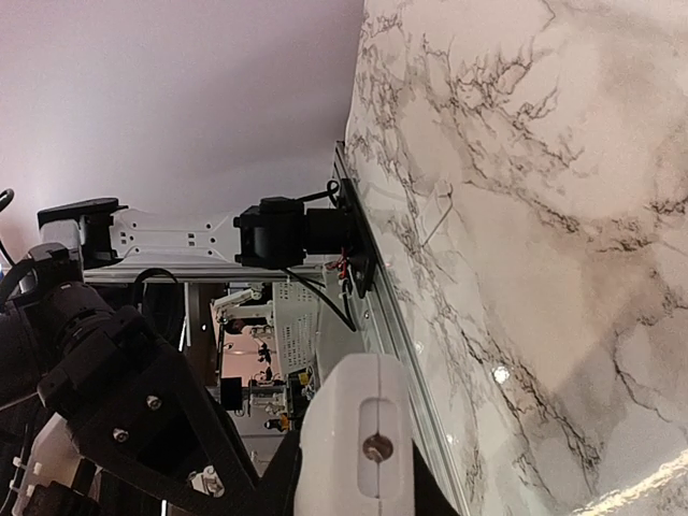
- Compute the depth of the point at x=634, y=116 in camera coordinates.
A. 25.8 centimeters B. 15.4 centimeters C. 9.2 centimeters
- C. 9.2 centimeters
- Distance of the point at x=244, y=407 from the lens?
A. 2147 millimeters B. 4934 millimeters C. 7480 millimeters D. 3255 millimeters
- D. 3255 millimeters
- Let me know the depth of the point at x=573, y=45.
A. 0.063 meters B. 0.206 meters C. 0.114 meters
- C. 0.114 meters
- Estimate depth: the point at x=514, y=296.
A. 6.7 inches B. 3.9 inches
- A. 6.7 inches
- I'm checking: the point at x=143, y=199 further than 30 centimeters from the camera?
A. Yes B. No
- A. Yes
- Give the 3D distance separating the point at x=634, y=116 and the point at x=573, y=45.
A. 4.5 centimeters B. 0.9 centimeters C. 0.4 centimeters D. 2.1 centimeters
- A. 4.5 centimeters
